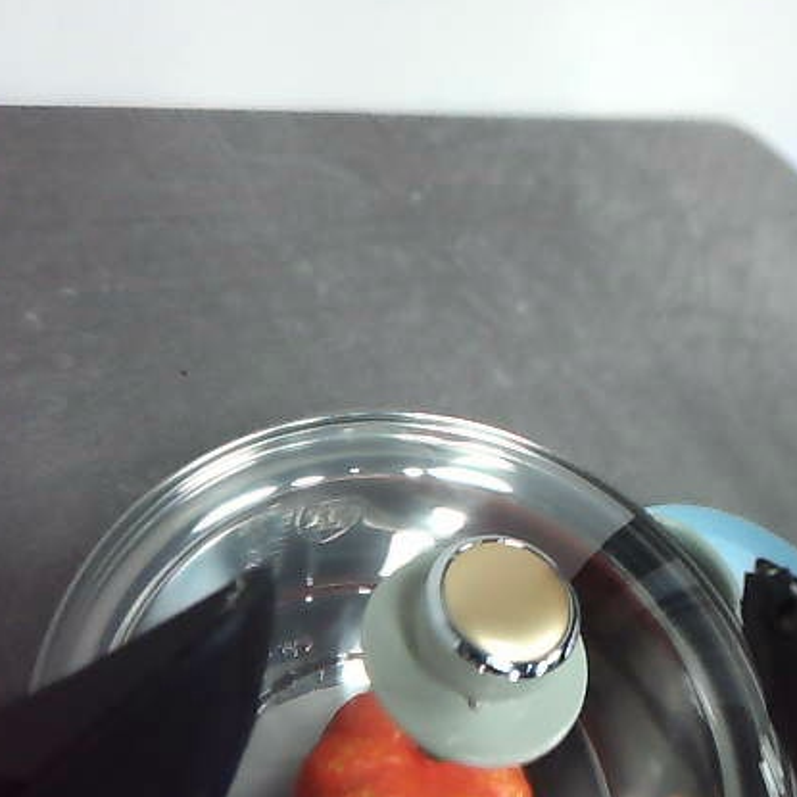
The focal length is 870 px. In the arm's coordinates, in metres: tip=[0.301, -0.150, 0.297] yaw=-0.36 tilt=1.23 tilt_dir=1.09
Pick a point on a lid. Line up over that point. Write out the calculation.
Lid: pixel (404, 609)
Spot straight below the gripper: below the picture
Gap right in the picture ~ 0.000 m
Gap up in the picture ~ 0.070 m
Picture right, in the arm's axes = (cos(yaw), sin(yaw)) = (cos(-0.36), sin(-0.36)) = (0.936, -0.352)
Picture up, in the arm's axes = (-sin(yaw), cos(yaw)) = (0.352, 0.936)
Move = gap right * picture right + gap up * picture up = 0.000 * (0.936, -0.352) + 0.070 * (0.352, 0.936) = (0.025, 0.066) m
New position = tip + move = (0.301, -0.150) + (0.025, 0.066) = (0.326, -0.084) m
Distance to move = sqrt(0.025**2 + 0.066**2) = 0.071 m
Lined up before moving (within 0.02 m)? 0.071 >= 0.02, so no
